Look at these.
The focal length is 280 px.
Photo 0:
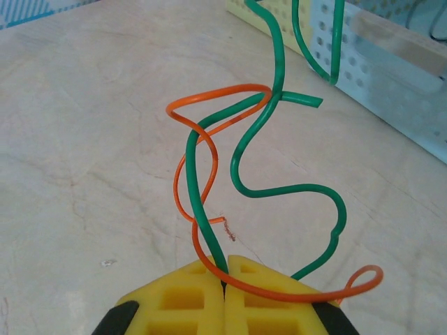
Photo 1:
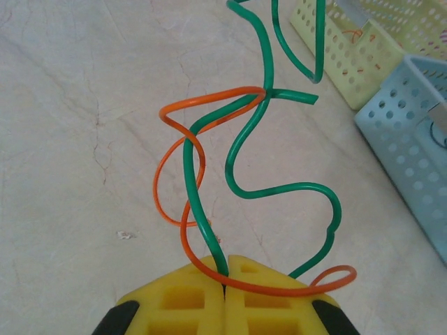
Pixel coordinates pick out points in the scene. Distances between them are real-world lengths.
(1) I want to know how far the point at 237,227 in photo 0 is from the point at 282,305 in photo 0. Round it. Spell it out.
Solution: fourteen centimetres
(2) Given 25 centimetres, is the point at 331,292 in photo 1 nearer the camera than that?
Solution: yep
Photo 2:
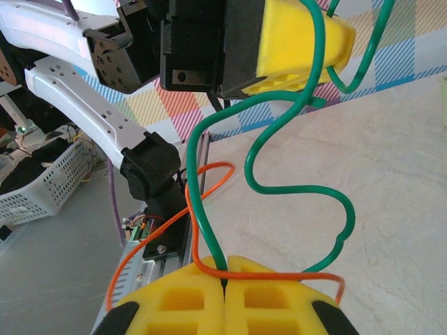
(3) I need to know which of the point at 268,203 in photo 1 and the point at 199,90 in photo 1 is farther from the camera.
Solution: the point at 199,90 in photo 1
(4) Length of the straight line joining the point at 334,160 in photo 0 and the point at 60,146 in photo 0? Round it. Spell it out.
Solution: twenty-seven centimetres
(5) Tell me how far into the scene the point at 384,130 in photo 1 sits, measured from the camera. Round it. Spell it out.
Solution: twenty-eight centimetres
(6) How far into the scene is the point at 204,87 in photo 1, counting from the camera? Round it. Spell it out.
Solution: twenty-seven centimetres
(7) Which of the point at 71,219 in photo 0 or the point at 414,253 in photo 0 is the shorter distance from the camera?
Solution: the point at 414,253 in photo 0
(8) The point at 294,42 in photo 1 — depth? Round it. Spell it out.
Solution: thirty-nine centimetres
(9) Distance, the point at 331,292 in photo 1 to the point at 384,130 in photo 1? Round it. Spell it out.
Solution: eighteen centimetres
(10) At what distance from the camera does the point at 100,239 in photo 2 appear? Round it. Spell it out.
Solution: fifty-two centimetres
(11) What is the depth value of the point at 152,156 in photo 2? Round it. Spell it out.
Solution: forty-one centimetres
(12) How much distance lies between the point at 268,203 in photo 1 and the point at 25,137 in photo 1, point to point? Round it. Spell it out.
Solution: eighteen centimetres
